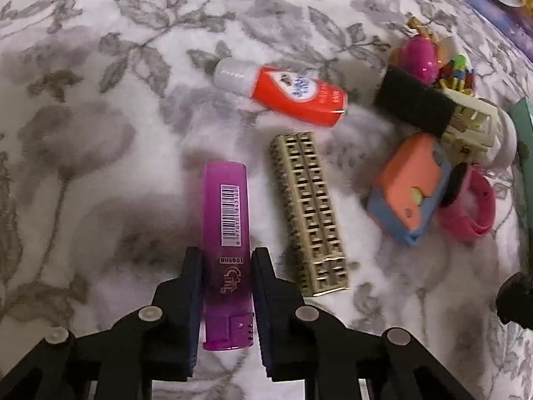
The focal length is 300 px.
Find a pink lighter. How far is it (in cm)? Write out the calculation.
Pixel: (226, 221)
Edge pixels: (204, 256), (249, 255)
Size in the image = sqrt((249 - 204)^2 + (256 - 255)^2) = 45 px
True size ≈ 1.8 cm
Distance = focal length * true size / size in the image = 300 * 1.8 / 45 = 12.0 cm
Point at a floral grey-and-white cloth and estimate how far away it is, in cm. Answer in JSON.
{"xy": [22, 141], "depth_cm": 14.3}
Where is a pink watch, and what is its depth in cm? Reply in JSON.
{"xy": [468, 226], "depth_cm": 14.3}
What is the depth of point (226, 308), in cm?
11.1
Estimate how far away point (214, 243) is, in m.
0.12
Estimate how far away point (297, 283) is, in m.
0.13
